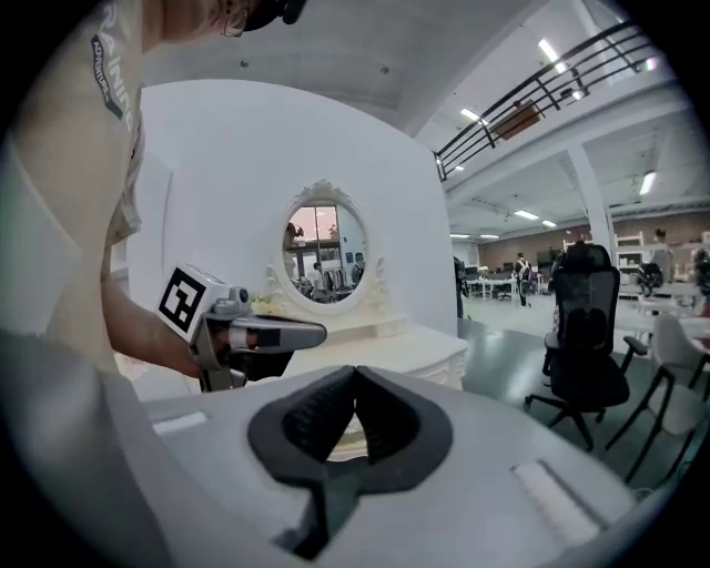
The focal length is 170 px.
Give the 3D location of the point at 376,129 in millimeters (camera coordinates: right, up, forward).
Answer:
(143, 1129, 983)

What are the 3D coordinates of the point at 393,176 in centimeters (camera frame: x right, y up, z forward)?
(24.2, 70.3, 100.7)

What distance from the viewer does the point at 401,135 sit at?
3.441 ft

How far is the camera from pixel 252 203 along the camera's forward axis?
2.514 feet

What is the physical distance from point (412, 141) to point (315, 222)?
1.06 meters

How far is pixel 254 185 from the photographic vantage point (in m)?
0.77

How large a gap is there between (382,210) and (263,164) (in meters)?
0.76

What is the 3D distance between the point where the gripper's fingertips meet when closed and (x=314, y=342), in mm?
91

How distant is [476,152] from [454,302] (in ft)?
10.48

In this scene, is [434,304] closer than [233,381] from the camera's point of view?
No

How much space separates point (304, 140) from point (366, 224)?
0.68m

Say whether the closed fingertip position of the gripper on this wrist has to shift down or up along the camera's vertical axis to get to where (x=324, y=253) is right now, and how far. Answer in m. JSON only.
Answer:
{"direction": "up", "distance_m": 0.209}

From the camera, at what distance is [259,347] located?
0.528 feet

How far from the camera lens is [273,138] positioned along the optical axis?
778 millimetres

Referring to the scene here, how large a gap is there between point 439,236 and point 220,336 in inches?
50.85

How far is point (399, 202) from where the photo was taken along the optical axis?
101.8 centimetres

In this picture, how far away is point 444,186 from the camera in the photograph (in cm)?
307.9

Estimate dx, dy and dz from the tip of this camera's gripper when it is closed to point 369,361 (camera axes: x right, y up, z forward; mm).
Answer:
(58, -267, 526)

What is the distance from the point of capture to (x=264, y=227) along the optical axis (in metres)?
0.79

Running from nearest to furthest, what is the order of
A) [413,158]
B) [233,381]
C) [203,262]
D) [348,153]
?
[233,381] → [203,262] → [348,153] → [413,158]

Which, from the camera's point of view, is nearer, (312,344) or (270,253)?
(312,344)

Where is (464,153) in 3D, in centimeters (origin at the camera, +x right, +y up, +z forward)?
(216.4, 259.1, 255.2)

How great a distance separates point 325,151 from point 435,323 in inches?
53.19

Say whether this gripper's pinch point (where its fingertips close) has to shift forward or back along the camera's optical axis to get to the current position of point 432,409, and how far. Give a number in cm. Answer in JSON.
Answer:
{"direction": "back", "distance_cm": 4.9}

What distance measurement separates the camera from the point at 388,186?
0.99 m

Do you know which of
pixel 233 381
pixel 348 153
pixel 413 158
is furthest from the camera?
pixel 413 158

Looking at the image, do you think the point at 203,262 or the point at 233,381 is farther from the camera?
the point at 203,262
